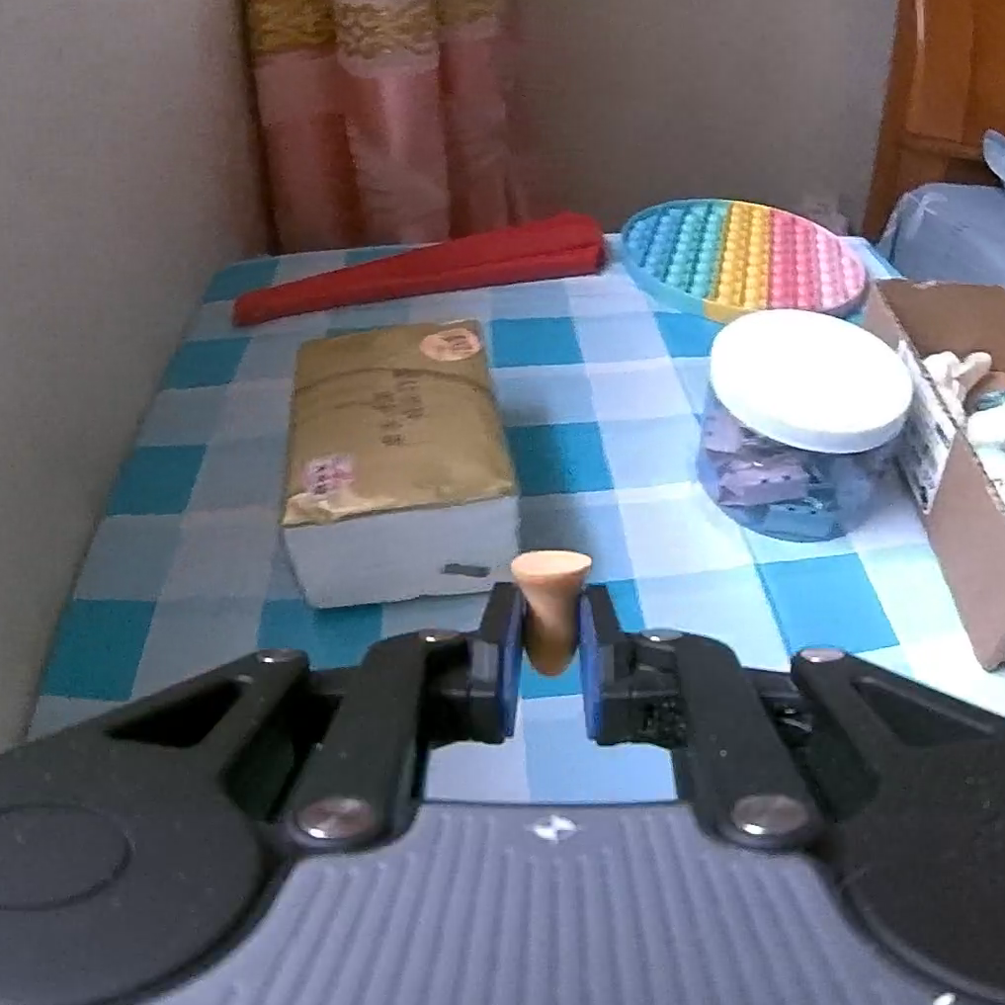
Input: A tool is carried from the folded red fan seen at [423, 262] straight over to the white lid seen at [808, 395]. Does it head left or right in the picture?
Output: right
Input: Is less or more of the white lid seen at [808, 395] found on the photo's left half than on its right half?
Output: less
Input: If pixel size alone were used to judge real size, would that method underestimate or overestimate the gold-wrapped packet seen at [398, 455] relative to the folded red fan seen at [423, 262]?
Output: overestimate
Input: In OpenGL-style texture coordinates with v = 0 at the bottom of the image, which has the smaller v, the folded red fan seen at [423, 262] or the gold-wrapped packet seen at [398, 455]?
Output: the gold-wrapped packet
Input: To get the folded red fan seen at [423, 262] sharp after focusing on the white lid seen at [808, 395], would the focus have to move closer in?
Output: no
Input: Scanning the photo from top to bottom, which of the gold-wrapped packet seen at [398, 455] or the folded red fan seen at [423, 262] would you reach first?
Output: the folded red fan
